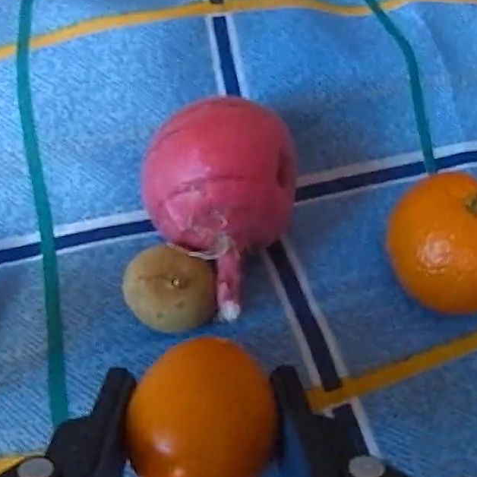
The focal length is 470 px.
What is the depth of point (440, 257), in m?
0.123
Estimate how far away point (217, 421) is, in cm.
9.2
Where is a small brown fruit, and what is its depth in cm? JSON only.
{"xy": [169, 285], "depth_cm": 12.7}
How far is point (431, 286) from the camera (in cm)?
12.8
